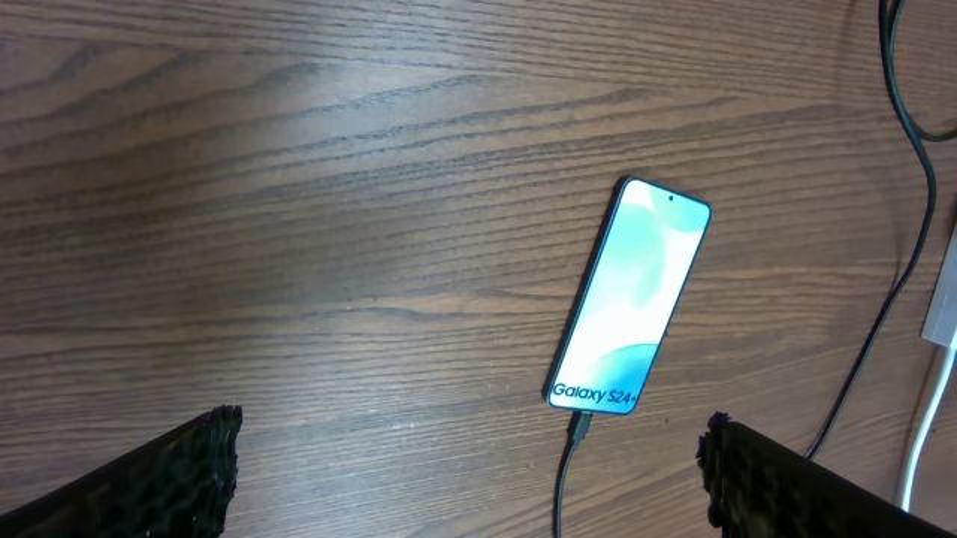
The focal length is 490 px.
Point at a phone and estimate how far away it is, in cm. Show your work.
Pixel: (655, 218)
Edge pixels: (585, 410), (668, 190)
Size in pixels = sqrt((668 - 585)**2 + (410 - 190)**2) = 235 px
True size ~ 15.5 cm
Depth = focal length * true size / size in pixels = 490 * 15.5 / 235 = 32.3 cm
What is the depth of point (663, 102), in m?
0.296
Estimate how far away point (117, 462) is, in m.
0.069
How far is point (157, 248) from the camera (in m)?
0.225
